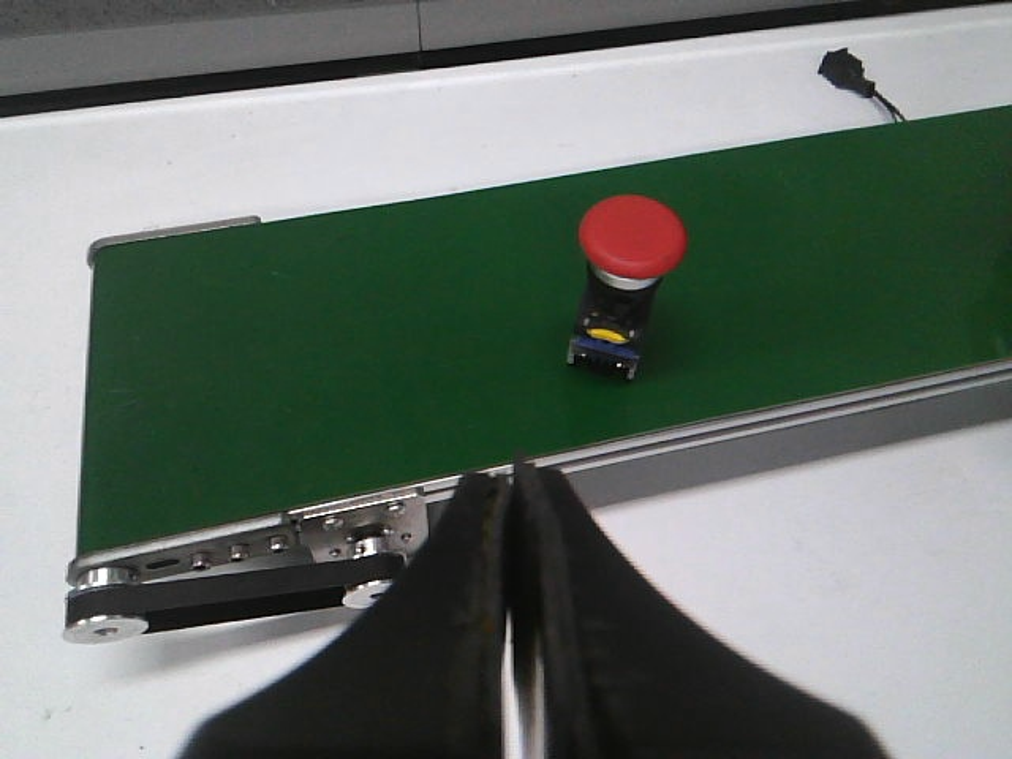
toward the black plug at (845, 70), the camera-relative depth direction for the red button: farther
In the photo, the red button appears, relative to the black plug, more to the left.
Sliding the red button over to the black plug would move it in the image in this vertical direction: up.
